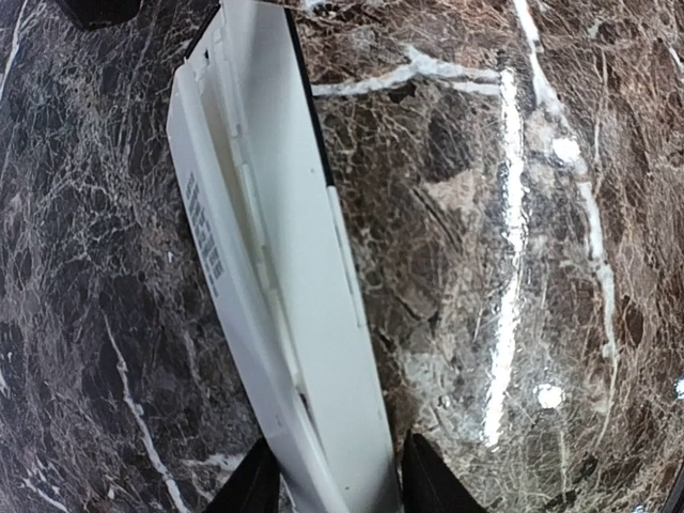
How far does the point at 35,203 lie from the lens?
11.7 centimetres

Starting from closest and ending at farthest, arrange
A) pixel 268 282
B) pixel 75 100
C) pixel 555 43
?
pixel 268 282, pixel 555 43, pixel 75 100

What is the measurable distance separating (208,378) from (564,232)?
12.1 cm

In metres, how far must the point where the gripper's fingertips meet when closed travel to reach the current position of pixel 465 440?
0.04

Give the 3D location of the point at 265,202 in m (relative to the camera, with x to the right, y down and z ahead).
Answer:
(-0.013, -0.011, 0.070)

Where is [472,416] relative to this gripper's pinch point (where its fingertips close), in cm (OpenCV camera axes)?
(4.1, -0.4, 1.0)

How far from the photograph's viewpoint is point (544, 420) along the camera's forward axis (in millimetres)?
99

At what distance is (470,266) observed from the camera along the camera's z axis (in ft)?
0.33

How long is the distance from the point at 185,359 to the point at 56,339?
0.07 metres

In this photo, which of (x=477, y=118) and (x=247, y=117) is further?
(x=477, y=118)

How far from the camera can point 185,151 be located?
0.08 metres

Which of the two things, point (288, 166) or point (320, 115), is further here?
point (320, 115)

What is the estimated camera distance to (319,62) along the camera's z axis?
0.10m

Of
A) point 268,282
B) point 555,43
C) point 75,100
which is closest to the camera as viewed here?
point 268,282

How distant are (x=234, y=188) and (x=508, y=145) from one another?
0.257ft

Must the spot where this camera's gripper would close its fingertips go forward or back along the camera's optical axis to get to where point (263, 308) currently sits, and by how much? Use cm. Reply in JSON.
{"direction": "back", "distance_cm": 2.5}

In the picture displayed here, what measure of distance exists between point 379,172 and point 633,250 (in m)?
0.09

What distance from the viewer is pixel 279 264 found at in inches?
2.74

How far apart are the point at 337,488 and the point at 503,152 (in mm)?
99

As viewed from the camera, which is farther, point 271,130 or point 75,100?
point 75,100

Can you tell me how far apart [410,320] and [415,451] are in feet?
0.12

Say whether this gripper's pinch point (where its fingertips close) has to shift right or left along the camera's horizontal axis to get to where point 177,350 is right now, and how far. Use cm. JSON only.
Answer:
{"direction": "left", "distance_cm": 5.4}

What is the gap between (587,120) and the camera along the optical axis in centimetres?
9.2

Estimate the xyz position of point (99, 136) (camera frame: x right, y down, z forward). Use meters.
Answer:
(-0.086, -0.045, 0.111)

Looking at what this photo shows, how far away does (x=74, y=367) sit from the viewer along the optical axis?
11.9 cm

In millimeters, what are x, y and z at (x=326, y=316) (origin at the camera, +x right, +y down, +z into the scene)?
(-1, 12, 74)

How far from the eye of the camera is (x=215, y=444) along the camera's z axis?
0.370 ft
